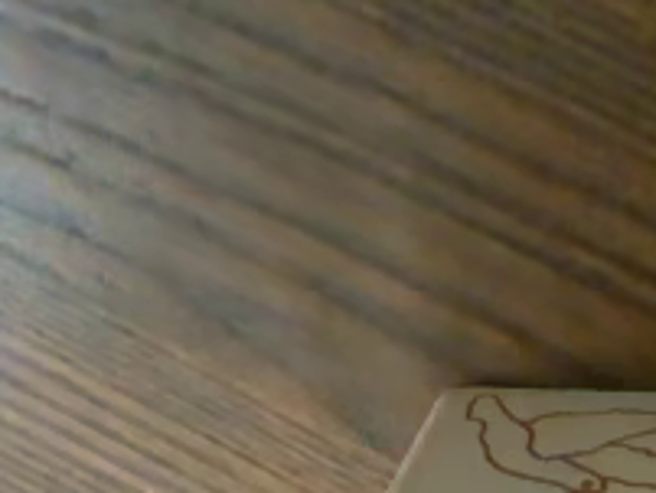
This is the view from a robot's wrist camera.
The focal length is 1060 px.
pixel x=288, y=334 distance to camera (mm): 119
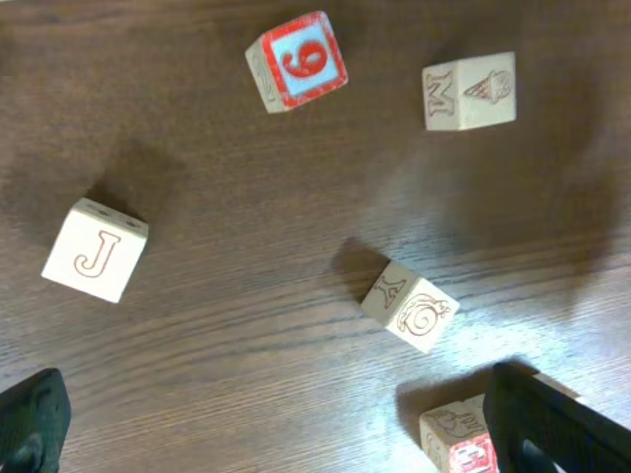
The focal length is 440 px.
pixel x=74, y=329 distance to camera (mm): 197
